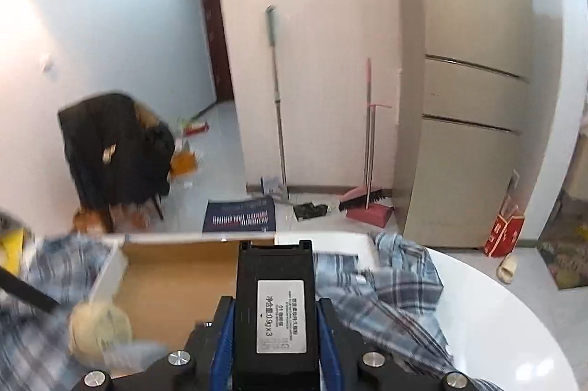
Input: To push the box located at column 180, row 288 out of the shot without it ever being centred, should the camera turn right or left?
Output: right
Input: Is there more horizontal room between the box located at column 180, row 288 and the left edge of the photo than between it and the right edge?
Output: no
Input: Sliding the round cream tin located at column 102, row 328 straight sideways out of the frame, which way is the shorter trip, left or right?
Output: left
